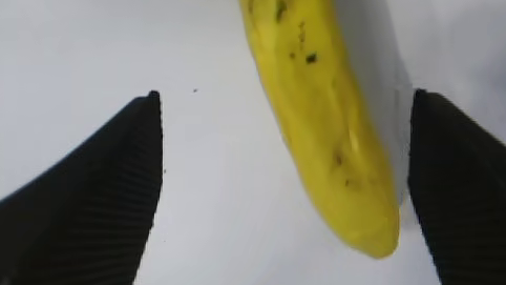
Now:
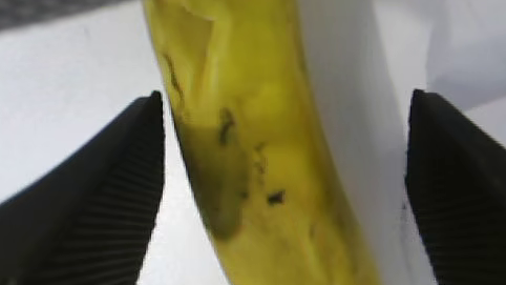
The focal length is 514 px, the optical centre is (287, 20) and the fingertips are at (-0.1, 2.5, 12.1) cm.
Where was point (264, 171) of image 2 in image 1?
[304, 40]
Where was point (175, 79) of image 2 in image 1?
out of view
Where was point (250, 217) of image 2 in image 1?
[294, 71]
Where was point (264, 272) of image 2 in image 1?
[302, 107]
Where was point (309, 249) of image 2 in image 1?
[331, 95]
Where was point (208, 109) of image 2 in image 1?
out of view
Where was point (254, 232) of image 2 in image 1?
[297, 81]
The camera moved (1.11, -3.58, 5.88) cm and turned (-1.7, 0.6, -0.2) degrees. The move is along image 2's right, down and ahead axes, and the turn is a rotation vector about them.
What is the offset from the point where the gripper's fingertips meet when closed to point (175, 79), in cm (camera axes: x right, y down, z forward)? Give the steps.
Same point in image 1: out of view, so can't triangulate
Estimated depth: about 11.0 cm
Right of the camera = (x - centre x) * depth / focal length = (175 - 287) * 11.0 / 514 = -2.4 cm
Down from the camera = (y - centre y) * depth / focal length = (79 - 20) * 11.0 / 514 = 1.3 cm
Offset = (right, down, depth) - fingertips = (-2.4, 1.3, 11.0) - (-0.1, 2.5, 12.1) = (-2.3, -1.2, -1.1) cm
Is that point where the fingertips would close? maybe
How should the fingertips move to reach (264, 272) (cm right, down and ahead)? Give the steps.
Same point in image 1: (302, 107)
Lens distortion: small
Without the rotation = (302, 107) rotated by (1.7, -0.6, 0.2) degrees = (296, 91)
Shift in y = 91 - 272 = -181 px
Pixels from centre = 91 - 20 = 71 px
Depth = (focal length * move down - pixels from centre * move ahead) / shift = (514 * (-3.58) - 71 * 5.88) / (-181) = (-1840.12 - 417.48) / (-181) = -2257.6 / (-181) = 12.5 cm
Right of the camera = (x - centre x) * depth / focal length = (264 - 287) * 12.5 / 514 = -0.6 cm
Down from the camera = (y - centre y) * depth / focal length = (272 - 20) * 12.5 / 514 = 6.1 cm
Offset = (right, down, depth) - fingertips = (-0.6, 6.1, 12.5) - (-0.1, 2.5, 12.1) = (-0.5, 3.6, 0.4) cm
Is that point where the fingertips would close? no
